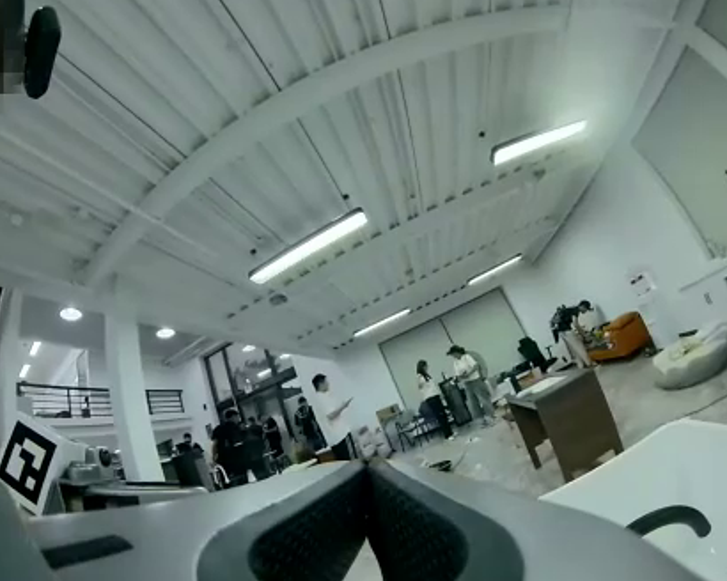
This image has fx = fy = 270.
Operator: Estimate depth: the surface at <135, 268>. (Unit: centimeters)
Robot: 202.6 cm
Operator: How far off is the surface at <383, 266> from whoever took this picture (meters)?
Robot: 3.925 m
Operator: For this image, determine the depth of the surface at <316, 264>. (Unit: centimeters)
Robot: 329.2 cm
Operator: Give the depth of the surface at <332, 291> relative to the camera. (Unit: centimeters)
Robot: 396.3 cm
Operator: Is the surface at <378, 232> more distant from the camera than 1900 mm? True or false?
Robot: true
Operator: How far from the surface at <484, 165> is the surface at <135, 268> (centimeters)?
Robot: 361.1 cm
